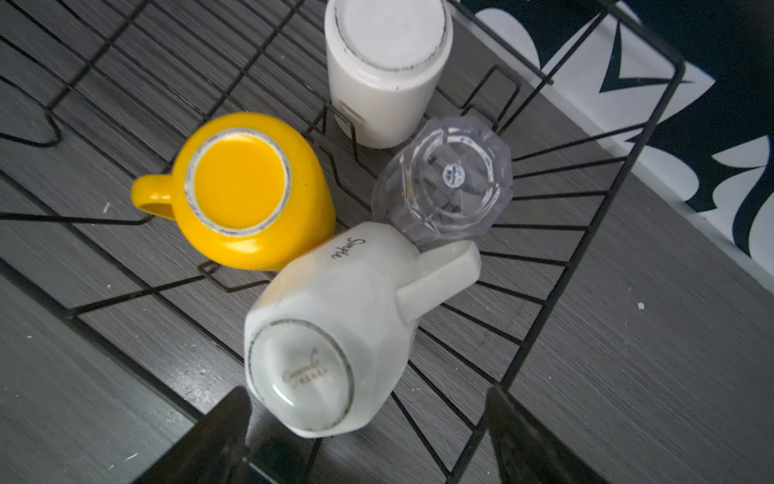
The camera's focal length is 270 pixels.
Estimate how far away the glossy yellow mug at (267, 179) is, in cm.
12.9
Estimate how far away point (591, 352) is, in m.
0.272
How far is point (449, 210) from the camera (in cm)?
15.1
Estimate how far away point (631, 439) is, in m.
0.266
